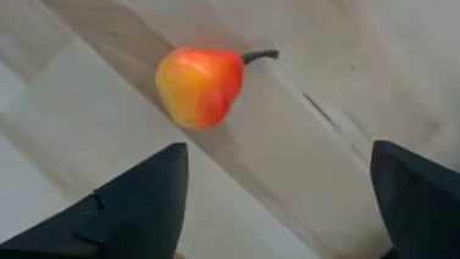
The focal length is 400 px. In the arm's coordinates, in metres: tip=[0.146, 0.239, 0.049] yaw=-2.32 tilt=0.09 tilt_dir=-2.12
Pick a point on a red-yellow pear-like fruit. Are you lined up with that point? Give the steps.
Red-yellow pear-like fruit: at (199, 86)
Spot straight below the gripper: (264, 93)
Gap right in the picture ≈ -0.024 m
Gap up in the picture ≈ 0.013 m
Picture right, in the arm's axes = (cos(yaw), sin(yaw)) = (cos(-2.32), sin(-2.32)) = (-0.681, -0.732)
Picture up, in the arm's axes = (-sin(yaw), cos(yaw)) = (0.732, -0.681)
Move = gap right × picture right + gap up × picture up = -0.024 × (-0.681, -0.732) + 0.013 × (0.732, -0.681) = (0.026, 0.009) m
Target = tip + move = (0.146, 0.239) + (0.026, 0.009) = (0.172, 0.248) m
Length of the move = √(0.026² + 0.009²) = 0.028 m
Lined up (within 0.02 m)? 0.028 ≥ 0.02, so no
